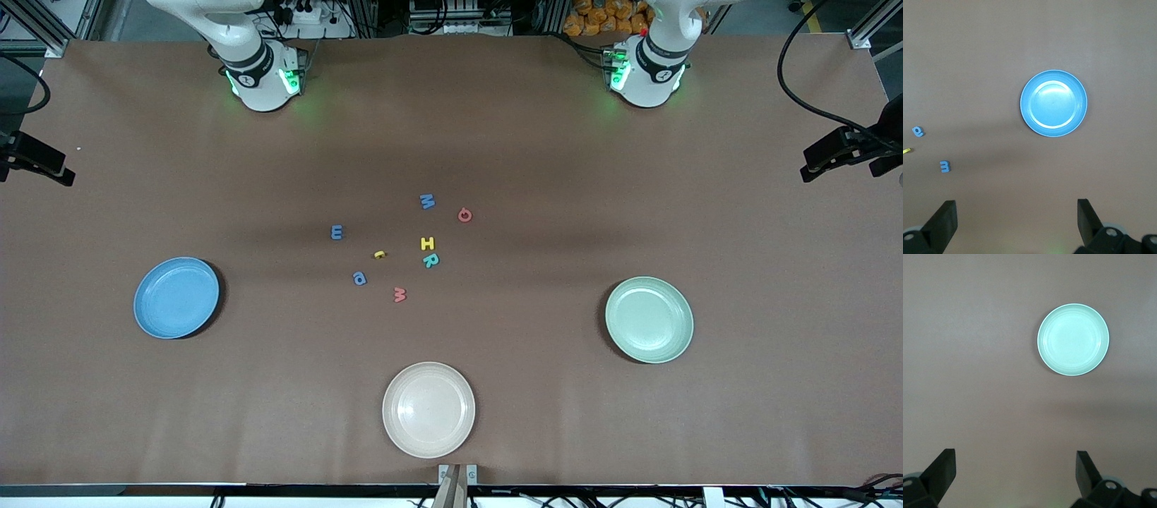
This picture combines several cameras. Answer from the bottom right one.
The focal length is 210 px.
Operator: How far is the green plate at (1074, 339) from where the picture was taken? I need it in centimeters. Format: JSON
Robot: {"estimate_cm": 59.4}
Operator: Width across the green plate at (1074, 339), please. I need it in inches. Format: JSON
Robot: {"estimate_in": 7.9}
